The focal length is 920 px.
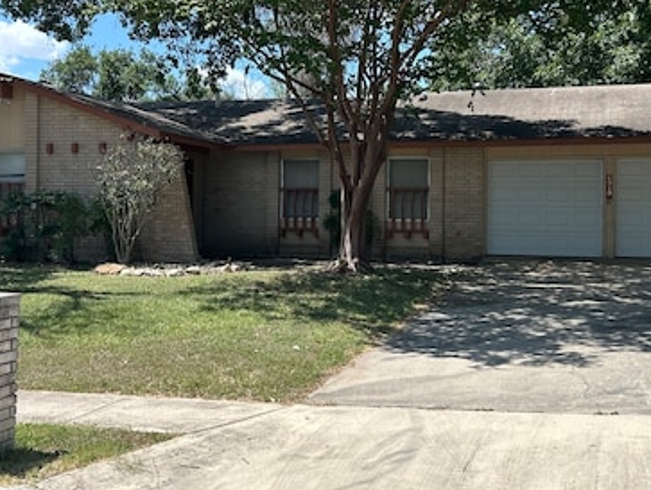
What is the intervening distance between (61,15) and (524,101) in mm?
12114

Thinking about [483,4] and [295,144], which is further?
[295,144]

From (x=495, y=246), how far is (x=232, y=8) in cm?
985

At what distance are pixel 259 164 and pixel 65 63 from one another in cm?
2995

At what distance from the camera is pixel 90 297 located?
1356 centimetres

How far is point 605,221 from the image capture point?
792 inches

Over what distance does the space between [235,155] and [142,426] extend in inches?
582

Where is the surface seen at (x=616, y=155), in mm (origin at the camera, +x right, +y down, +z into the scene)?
(6231, -1941, 19932)

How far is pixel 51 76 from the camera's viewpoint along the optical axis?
48.5 metres

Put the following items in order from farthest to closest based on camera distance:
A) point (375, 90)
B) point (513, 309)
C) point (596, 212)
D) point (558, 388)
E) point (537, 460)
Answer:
point (596, 212)
point (375, 90)
point (513, 309)
point (558, 388)
point (537, 460)

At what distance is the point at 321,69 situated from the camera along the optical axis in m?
14.0

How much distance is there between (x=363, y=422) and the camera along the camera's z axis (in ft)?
24.6

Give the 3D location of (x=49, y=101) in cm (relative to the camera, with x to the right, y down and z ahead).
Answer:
(-607, -315, 1970)

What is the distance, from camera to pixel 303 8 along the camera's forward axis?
1426 cm

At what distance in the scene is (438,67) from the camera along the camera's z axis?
16.6 m

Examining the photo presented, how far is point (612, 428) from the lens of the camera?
7.23m

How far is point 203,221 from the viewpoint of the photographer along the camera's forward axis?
22.0 metres

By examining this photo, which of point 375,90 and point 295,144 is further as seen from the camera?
point 295,144

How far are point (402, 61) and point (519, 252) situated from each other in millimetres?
6394

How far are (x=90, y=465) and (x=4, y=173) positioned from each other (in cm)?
1529

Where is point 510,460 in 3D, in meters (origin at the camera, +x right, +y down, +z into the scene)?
(1.27, 1.48, 6.48)

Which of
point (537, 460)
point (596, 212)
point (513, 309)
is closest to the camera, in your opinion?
point (537, 460)

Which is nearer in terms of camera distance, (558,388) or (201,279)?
(558,388)
